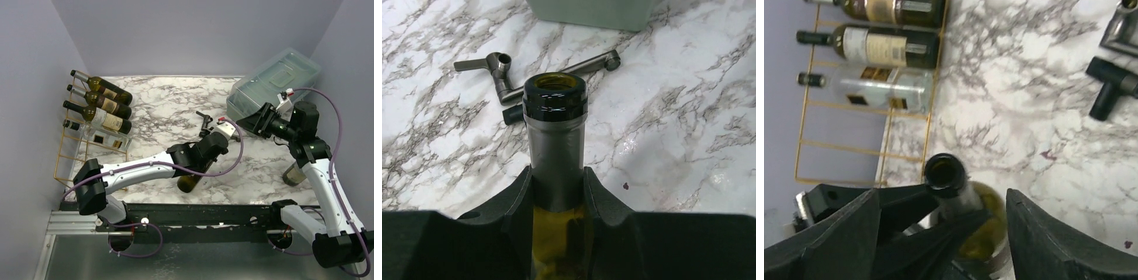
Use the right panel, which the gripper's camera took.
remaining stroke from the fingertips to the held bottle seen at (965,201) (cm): 4
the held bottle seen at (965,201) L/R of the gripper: right
